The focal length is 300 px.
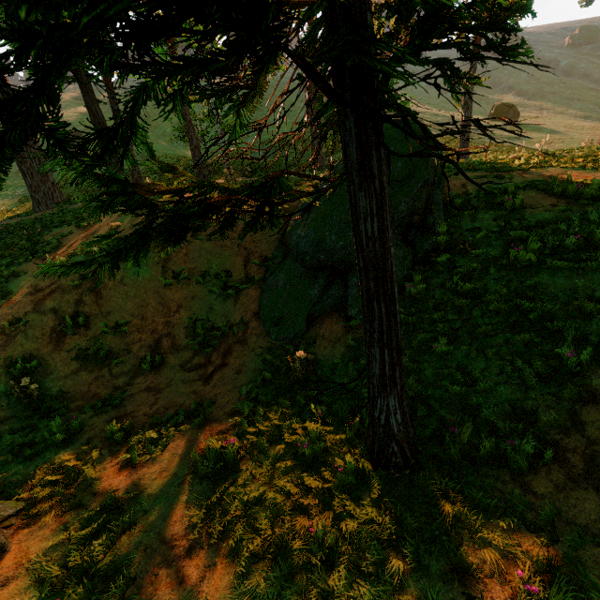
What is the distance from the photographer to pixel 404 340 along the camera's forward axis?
20.4 ft

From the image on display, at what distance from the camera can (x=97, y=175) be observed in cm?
324

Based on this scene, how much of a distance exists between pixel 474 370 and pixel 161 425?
5865mm

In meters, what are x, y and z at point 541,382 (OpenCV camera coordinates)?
(3.68, 1.27, 4.57)

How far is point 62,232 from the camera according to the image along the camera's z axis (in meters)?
12.6

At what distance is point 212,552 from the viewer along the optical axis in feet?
11.5

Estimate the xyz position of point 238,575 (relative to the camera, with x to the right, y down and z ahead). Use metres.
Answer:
(-0.67, 2.99, 3.26)

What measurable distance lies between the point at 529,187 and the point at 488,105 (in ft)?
243

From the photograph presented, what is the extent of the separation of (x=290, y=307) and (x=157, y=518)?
4895 mm

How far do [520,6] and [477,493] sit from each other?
609 cm

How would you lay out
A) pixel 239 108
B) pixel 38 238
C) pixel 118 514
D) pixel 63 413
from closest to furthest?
pixel 239 108
pixel 118 514
pixel 63 413
pixel 38 238

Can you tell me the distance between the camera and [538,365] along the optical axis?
4703 mm

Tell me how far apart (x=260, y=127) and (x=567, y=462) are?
5.15 metres

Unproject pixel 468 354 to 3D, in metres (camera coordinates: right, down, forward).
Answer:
(3.00, 0.98, 5.35)

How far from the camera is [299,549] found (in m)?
3.41

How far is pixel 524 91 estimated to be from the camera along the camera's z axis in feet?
205

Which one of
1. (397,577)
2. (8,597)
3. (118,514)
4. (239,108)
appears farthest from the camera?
(118,514)

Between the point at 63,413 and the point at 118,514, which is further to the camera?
the point at 63,413

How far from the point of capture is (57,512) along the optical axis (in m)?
4.29

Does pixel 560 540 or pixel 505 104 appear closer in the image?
pixel 560 540

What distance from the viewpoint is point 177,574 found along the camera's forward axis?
335 centimetres

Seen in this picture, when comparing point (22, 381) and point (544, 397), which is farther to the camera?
point (22, 381)

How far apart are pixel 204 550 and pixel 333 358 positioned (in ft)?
12.9
